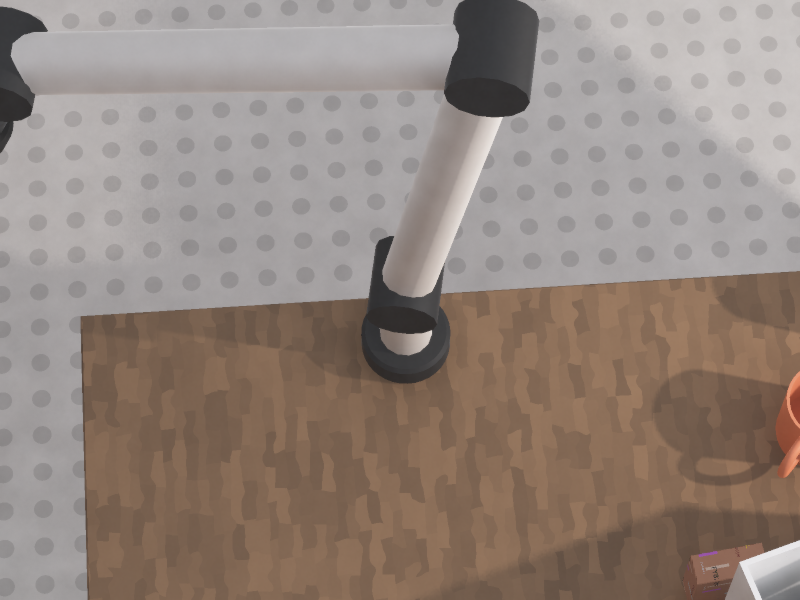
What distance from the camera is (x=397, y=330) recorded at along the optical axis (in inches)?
105.21

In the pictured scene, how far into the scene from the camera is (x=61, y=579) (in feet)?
11.56

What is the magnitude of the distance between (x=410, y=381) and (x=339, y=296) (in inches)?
35.69

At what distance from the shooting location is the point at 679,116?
3779mm

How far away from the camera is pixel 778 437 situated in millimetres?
2756

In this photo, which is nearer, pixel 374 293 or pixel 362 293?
pixel 374 293

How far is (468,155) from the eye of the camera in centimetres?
231.8

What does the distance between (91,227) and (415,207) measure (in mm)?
1334

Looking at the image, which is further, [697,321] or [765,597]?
[697,321]

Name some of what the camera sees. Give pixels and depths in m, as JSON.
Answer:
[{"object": "box", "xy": [715, 571], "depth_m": 2.626}]

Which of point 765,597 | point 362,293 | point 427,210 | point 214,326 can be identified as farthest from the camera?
point 362,293

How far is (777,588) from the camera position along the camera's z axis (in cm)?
261.0

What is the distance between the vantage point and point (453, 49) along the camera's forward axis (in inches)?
86.05

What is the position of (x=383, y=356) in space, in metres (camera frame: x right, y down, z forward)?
(-0.017, 0.057, 2.761)

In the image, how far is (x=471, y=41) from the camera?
85.67 inches

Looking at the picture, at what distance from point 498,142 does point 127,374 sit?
1096 millimetres

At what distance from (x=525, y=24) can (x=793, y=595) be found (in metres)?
0.75

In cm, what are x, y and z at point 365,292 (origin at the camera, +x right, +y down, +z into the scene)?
(-4.6, -1.0, 367.8)
